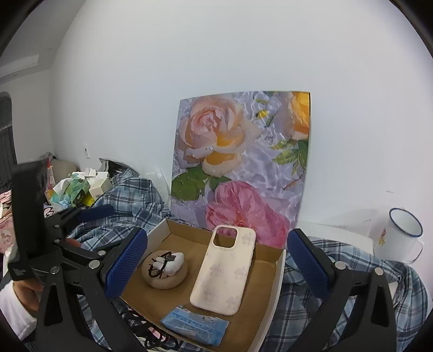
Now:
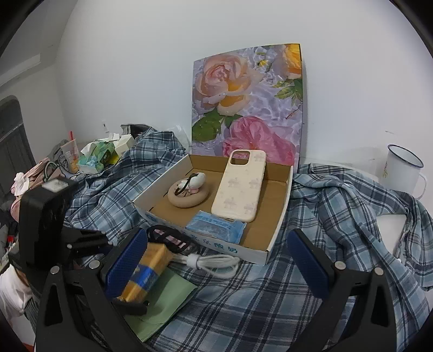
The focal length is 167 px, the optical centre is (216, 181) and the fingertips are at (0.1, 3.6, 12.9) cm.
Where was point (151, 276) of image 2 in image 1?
out of view
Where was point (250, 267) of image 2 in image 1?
out of view
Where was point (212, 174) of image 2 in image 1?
[191, 246]
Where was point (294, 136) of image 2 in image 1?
[290, 210]
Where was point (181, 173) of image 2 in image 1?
[157, 240]
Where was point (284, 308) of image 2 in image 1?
out of view
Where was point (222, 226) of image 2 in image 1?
[202, 329]
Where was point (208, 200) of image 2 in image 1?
[186, 284]
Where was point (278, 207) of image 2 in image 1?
[264, 299]
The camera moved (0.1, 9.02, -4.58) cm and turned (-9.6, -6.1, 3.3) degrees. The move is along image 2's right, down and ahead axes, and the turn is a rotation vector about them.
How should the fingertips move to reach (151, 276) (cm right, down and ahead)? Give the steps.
In image 1: out of view, so can't triangulate
Depth by eye ≈ 14.5 cm
Right of the camera ≈ -6.8 cm
Down from the camera ≈ 10.0 cm
Offset = (right, down, depth) - fingertips = (-6.8, 10.0, 14.5) - (0.1, 3.6, 12.9) = (-6.9, 6.4, 1.6) cm
If I closed now, would that point be between the fingertips? no
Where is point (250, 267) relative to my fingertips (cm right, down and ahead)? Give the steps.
In image 1: out of view, so can't triangulate
Depth by eye ≈ 18.5 cm
Right of the camera ≈ 4.3 cm
Down from the camera ≈ 10.8 cm
Offset = (right, down, depth) - fingertips = (4.3, 10.8, 18.5) - (0.1, 3.6, 12.9) = (4.2, 7.2, 5.6) cm
If I closed now, would that point be between the fingertips? no
